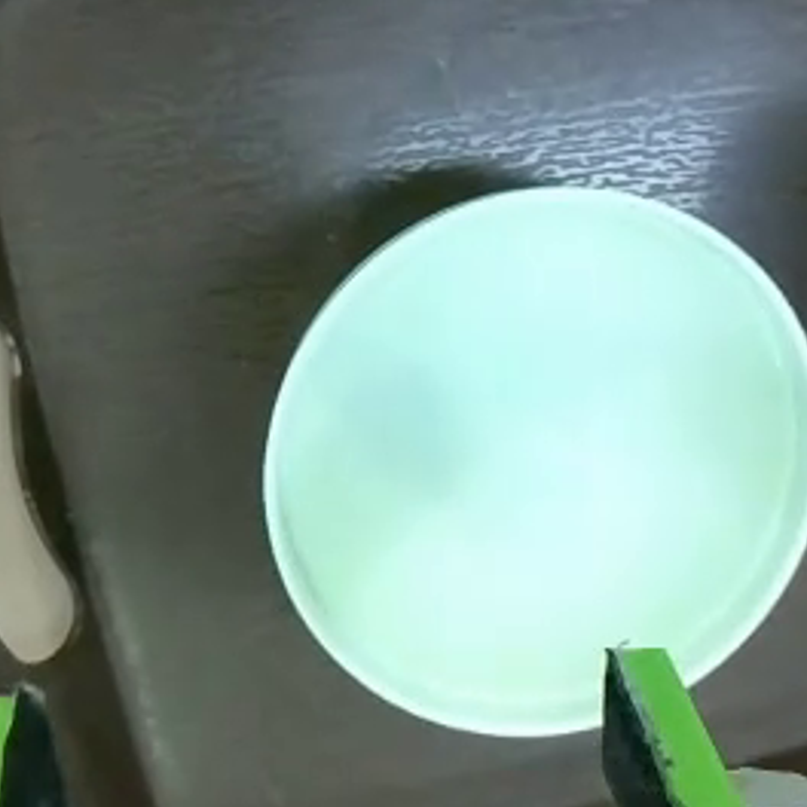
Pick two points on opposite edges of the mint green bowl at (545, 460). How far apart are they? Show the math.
Real size ≈ 11.4 cm
Edges: (281, 577), (804, 339)
Size in the image = √((804 − 281)² + (577 − 339)²) = 575 px
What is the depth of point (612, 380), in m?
0.26
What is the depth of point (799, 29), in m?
0.26
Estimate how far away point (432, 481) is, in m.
0.26
